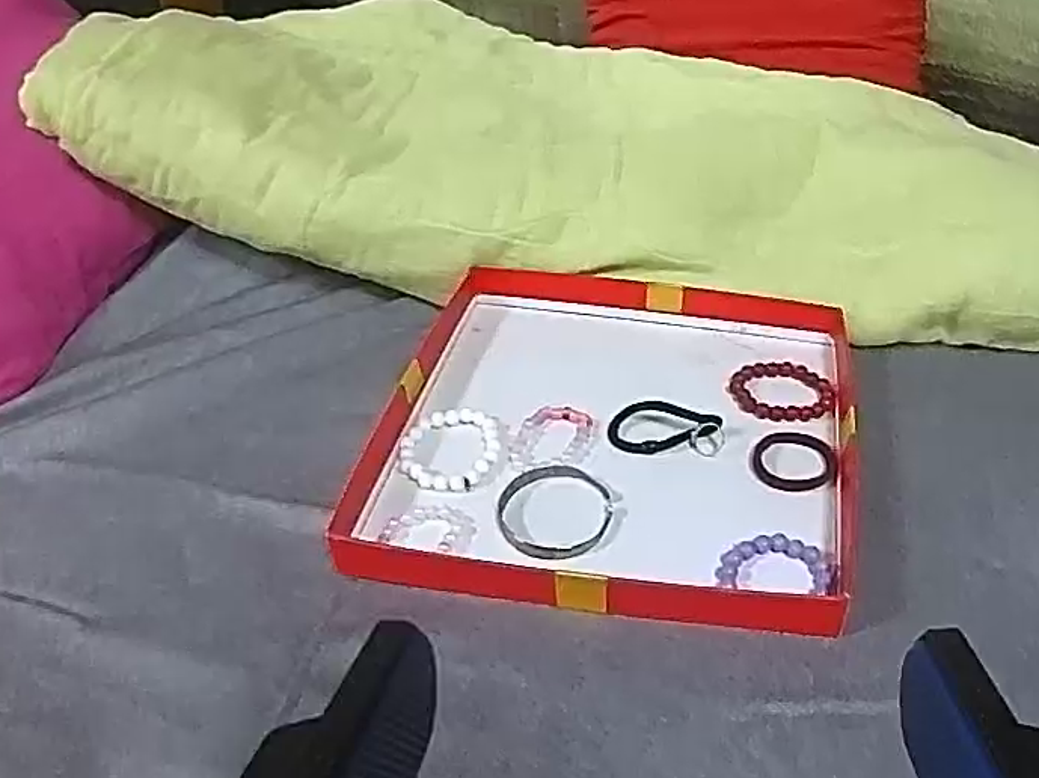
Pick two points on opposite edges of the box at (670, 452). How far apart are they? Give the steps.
True size ≈ 28.5 cm
Edges: (375, 421), (855, 472)
Size in the image = √((855 - 375)² + (472 - 421)²) = 483 px
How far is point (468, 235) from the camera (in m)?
0.638
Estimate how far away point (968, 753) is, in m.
0.092
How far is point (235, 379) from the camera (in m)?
0.590
